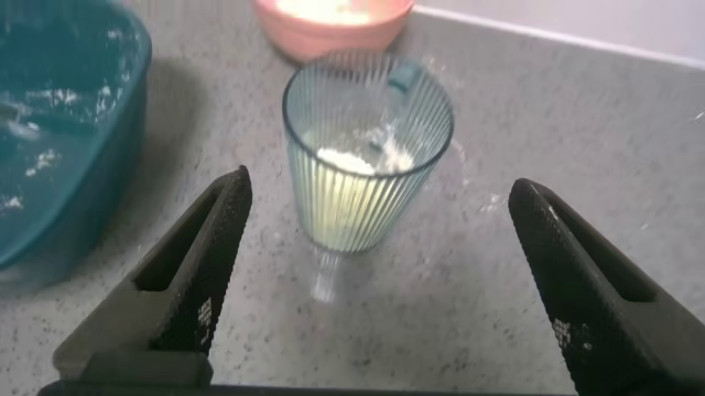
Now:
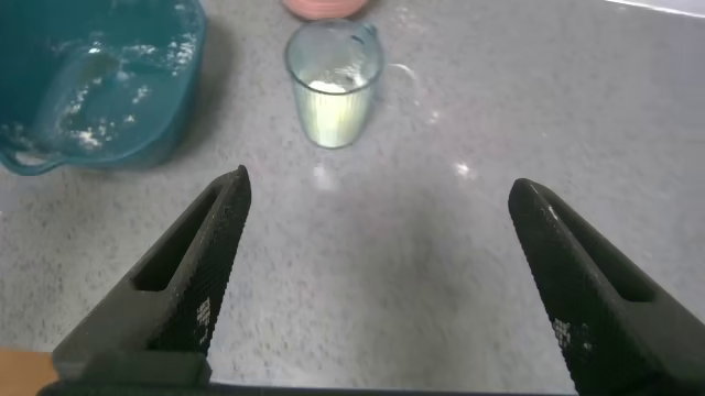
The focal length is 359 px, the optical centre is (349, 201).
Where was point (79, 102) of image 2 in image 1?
out of view
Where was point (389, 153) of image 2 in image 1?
[434, 258]
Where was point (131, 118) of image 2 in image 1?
[16, 201]
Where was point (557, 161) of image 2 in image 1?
[674, 266]
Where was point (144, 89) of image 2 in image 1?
[50, 155]
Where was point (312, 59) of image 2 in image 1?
[321, 115]
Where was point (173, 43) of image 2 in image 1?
[105, 88]
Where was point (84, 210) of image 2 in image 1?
out of view
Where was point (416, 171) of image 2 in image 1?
[479, 286]
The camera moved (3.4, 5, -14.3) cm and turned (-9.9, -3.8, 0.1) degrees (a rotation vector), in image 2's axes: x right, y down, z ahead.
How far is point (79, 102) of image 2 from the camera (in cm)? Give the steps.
In image 1: out of view, so can't triangulate
Depth by eye ≈ 39.1 cm
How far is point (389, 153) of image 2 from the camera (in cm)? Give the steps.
In image 1: (434, 258)
Lens distortion: small
With the camera's turn undone = (434, 258) rotated by (9.9, 3.8, -0.1) degrees = (458, 196)
Parallax in x = 458 - 389 = 69 px
Pixels from centre = 458 - 349 = 109 px
Depth = (focal length × move right - pixels from centre × move ahead) / parallax = (359 × 3.4 - 109 × (-14.3)) / 69 = (1220.6 - (-1558.7)) / 69 = 2779.3 / 69 = 40.3 cm
